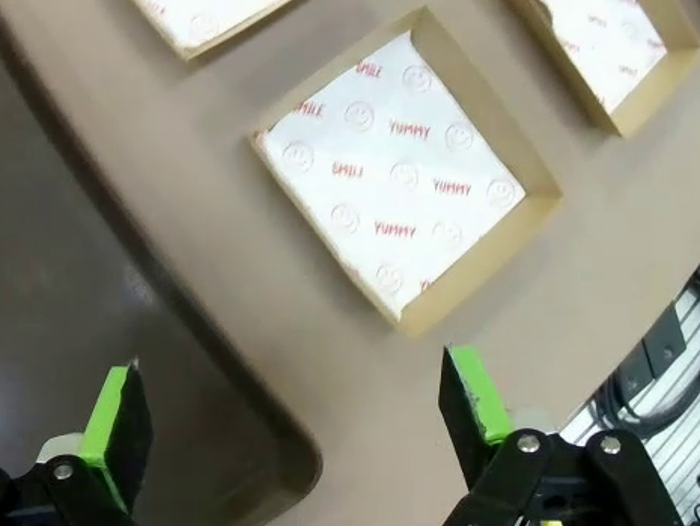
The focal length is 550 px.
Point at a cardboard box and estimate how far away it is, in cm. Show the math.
Location: (432, 41)
Edge pixels: (330, 63), (491, 274)
Apparent size = √((491 − 330)² + (274 − 63)²) = 265 px
True size ≈ 15.4 cm
Depth = focal length × true size ÷ apparent size = 550 × 15.4 ÷ 265 = 32.0 cm
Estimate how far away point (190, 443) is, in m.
0.292
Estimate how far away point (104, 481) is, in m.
0.100
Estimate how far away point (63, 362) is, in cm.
28.1
